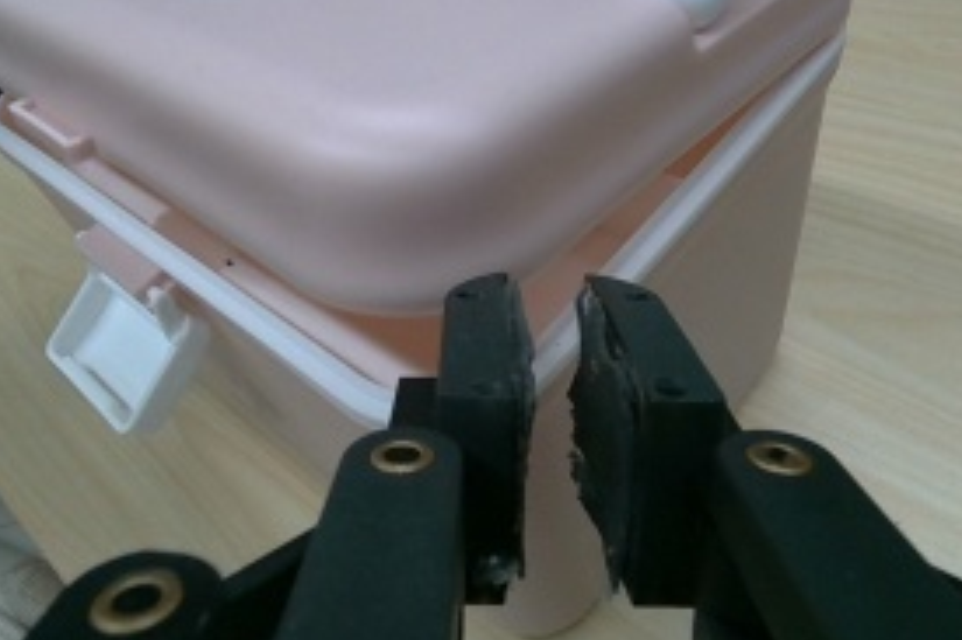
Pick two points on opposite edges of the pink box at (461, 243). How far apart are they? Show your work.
Actual span ≈ 21.0 cm
Edges: (36, 180), (783, 292)
Span in pixels = √((783 - 36)² + (292 - 180)²) = 755 px
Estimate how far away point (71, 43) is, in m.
0.152
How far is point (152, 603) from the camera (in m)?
0.058
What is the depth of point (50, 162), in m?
0.191
